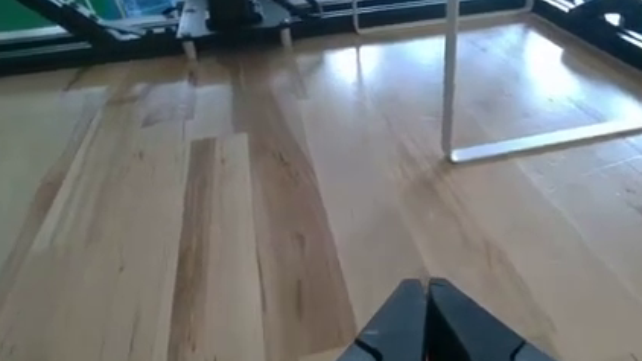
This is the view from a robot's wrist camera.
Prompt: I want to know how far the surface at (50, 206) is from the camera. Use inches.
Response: Approx. 14.1 inches

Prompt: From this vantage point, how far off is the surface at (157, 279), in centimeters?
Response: Approx. 28.2 centimeters

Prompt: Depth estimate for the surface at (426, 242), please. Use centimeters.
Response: Approx. 27.9 centimeters

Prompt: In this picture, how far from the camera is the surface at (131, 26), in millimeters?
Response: Approx. 629 millimeters

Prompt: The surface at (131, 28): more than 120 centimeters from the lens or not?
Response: No

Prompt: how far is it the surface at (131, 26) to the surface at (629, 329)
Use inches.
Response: Approx. 23.8 inches

